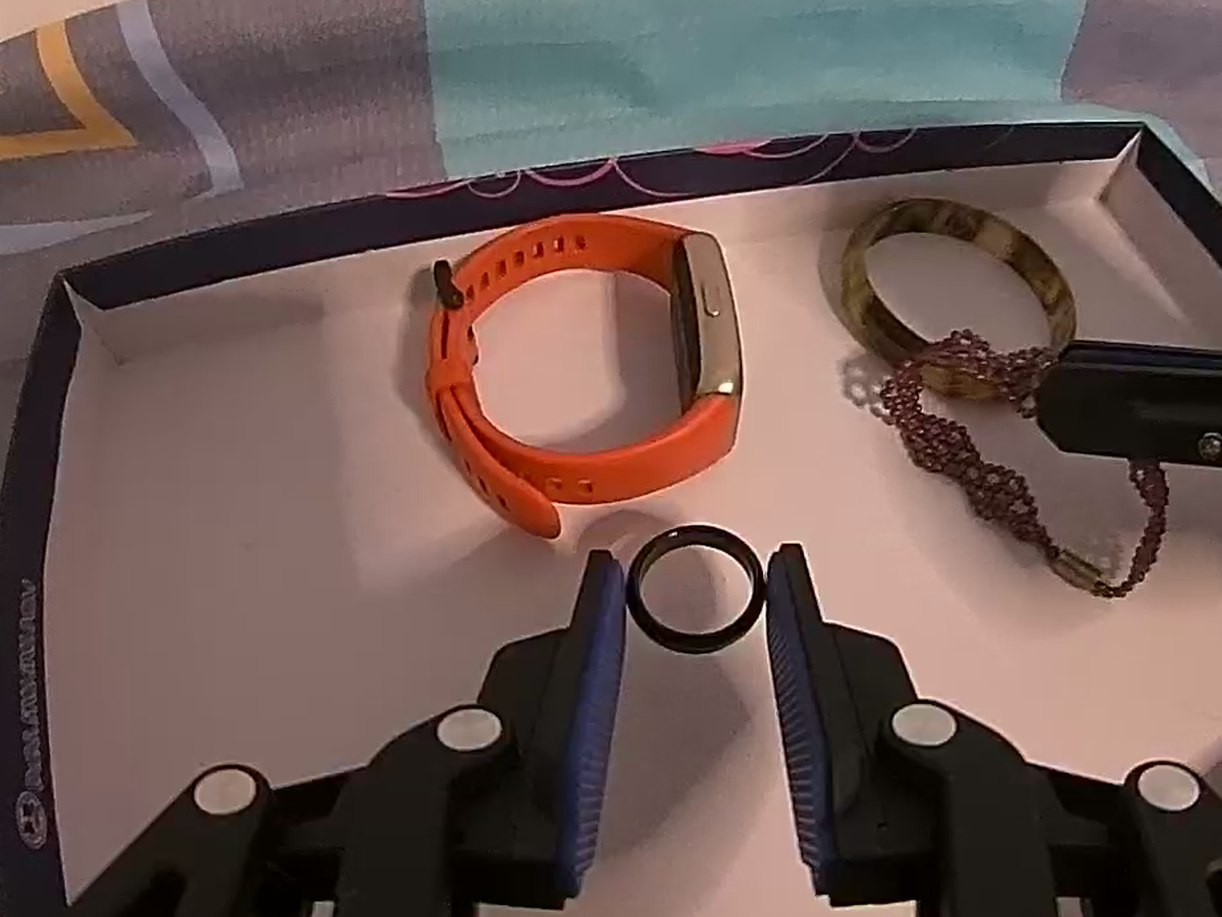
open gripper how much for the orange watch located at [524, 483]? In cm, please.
Probably around 6.0 cm.
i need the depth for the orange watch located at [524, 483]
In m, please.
Approximately 0.135 m.
